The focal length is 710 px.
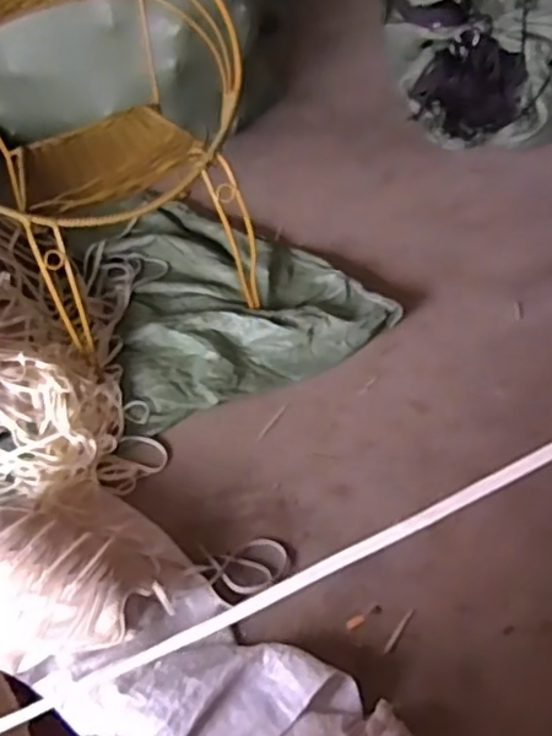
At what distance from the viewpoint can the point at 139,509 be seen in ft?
3.60

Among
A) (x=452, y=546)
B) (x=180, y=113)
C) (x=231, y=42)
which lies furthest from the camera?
(x=180, y=113)

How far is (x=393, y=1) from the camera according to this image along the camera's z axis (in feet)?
4.79

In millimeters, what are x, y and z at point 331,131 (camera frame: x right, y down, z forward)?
(130, -552, 1638)

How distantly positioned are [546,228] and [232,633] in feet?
3.23

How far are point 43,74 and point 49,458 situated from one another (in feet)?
2.89

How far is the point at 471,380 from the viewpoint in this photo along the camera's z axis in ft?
4.19

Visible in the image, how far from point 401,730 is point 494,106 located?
1295mm

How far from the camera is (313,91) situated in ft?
5.59

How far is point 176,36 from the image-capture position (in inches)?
55.41

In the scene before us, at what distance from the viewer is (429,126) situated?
163.3cm

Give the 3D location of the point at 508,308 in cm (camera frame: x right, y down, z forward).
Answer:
(42.0, -11.0, 132.0)

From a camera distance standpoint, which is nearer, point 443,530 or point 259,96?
point 443,530

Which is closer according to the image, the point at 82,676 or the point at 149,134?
the point at 82,676

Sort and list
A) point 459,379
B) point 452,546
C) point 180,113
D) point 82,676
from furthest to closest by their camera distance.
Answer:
point 180,113 → point 459,379 → point 452,546 → point 82,676

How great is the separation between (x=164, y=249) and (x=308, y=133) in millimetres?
491

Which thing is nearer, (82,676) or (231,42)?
(82,676)

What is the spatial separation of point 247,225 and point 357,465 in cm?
43.7

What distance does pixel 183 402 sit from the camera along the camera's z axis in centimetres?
121.4

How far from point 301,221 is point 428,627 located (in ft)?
2.75

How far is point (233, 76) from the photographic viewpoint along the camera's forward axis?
115.1cm

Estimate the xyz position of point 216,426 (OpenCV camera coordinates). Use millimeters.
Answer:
(-101, 97, 1199)

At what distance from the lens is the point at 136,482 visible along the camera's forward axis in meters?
1.13
